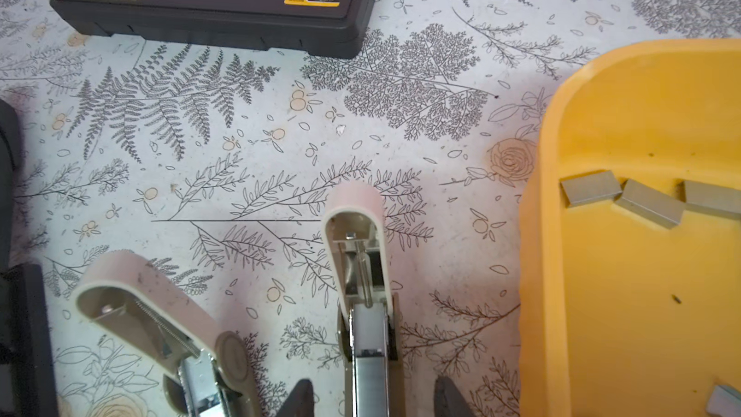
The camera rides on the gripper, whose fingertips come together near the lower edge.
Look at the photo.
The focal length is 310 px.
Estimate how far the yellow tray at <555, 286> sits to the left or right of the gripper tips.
Right 5.5 centimetres.
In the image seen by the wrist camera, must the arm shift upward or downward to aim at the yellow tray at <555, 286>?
Up.
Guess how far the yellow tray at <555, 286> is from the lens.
About 9.3 centimetres.
